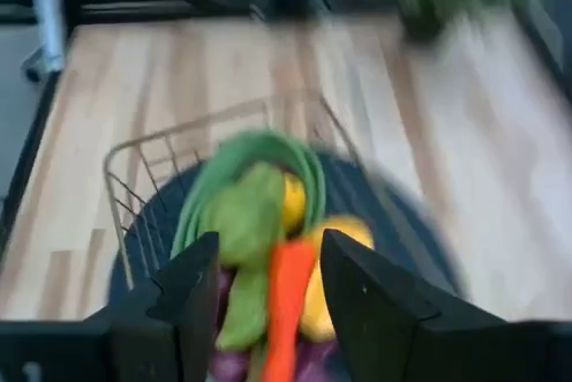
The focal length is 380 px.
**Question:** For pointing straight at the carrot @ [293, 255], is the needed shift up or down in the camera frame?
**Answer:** In the camera picture, the vertical way to aim at the carrot @ [293, 255] is down.

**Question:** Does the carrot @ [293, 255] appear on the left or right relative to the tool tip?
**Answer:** With respect to the fingers, the carrot @ [293, 255] is located on the right.

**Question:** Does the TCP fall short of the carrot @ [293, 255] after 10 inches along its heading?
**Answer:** No

